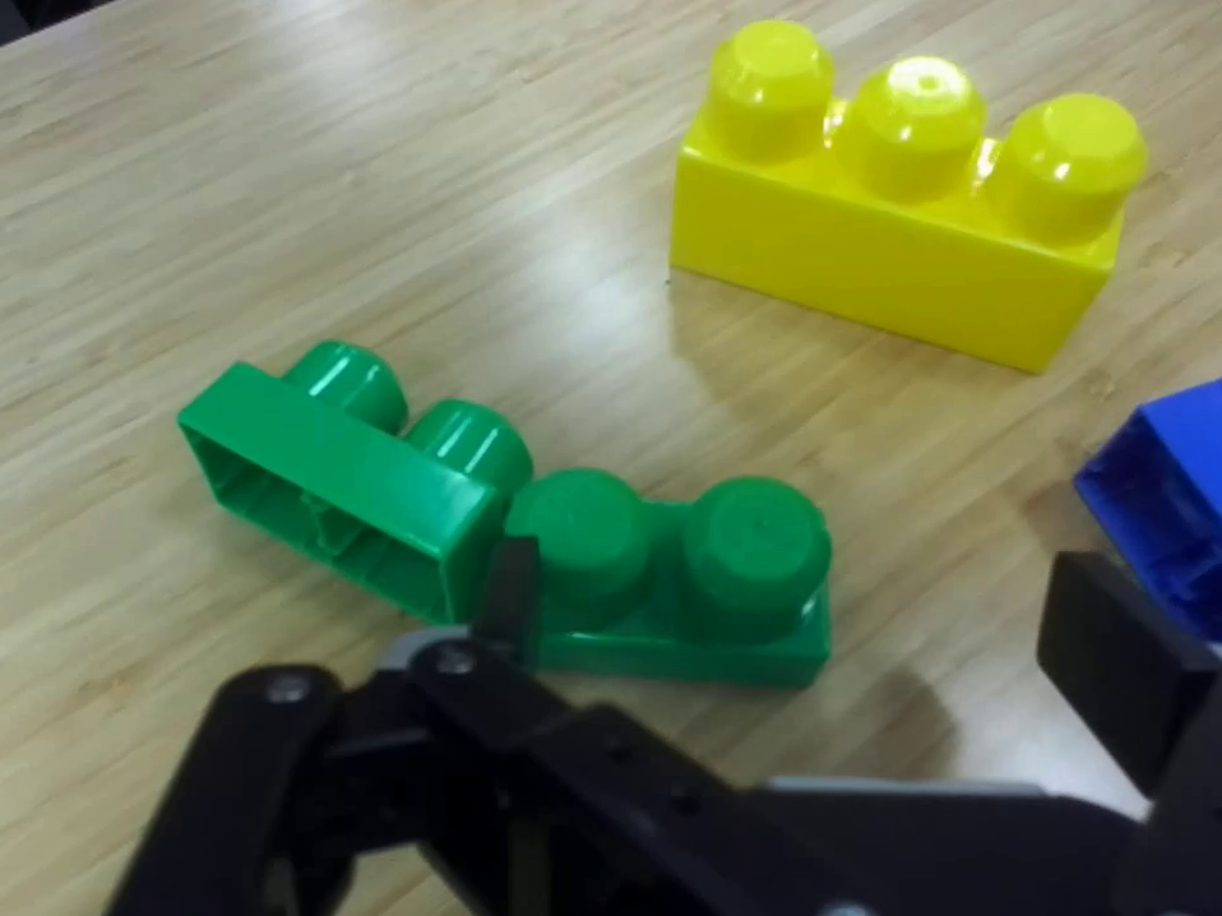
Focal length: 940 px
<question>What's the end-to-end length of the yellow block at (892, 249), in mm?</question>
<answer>93 mm end to end.</answer>
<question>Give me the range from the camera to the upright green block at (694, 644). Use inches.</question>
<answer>Depth: 6.6 in.</answer>
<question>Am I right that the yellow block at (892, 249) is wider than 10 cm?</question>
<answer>No.</answer>
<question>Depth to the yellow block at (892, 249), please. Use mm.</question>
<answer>It's 205 mm away.</answer>
